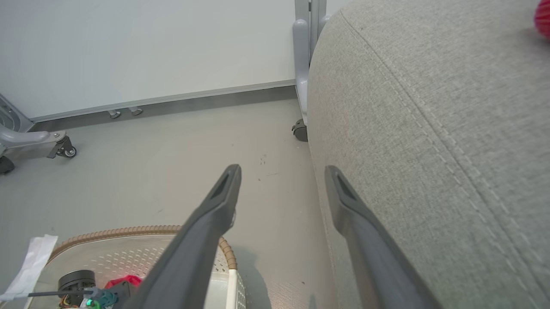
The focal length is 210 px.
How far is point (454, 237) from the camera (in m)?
0.095
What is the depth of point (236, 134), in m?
0.662
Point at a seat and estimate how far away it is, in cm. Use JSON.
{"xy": [429, 150], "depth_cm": 11.7}
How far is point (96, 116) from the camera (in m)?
0.816
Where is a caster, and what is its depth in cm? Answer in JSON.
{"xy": [300, 127], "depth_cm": 57.3}
